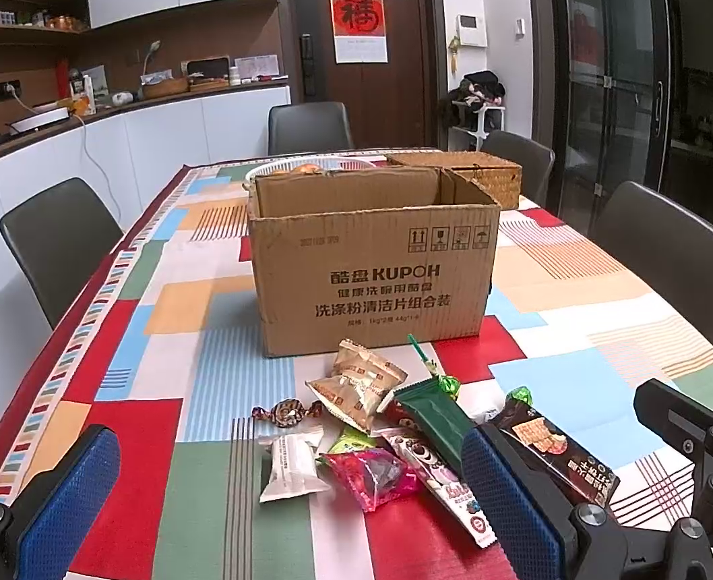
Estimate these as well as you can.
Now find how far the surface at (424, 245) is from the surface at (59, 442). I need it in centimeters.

38.5 cm

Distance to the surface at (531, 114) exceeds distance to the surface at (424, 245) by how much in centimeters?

157.7 cm

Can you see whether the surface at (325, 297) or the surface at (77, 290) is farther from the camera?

the surface at (77, 290)

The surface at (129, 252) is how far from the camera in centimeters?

63.3 cm

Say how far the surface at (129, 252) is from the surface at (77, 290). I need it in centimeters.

33.0 cm

